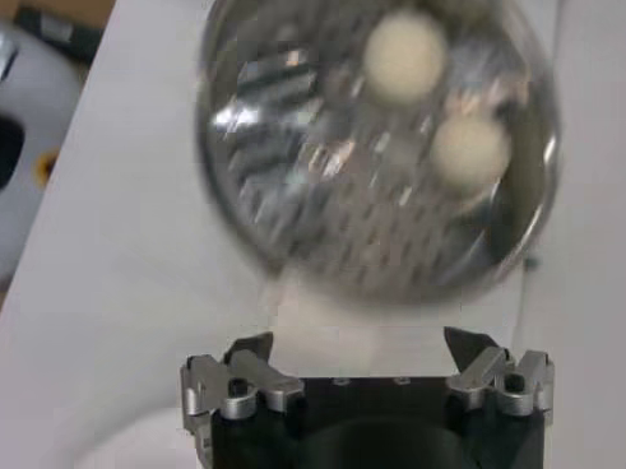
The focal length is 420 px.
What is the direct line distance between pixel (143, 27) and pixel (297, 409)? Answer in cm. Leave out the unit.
49.7
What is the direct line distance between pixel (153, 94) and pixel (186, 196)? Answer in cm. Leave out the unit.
12.3
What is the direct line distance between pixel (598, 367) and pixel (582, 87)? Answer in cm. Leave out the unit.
40.1
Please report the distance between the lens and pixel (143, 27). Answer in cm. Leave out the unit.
49.9
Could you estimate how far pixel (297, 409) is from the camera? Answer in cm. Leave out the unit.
15.2
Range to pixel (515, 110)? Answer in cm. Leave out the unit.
37.1
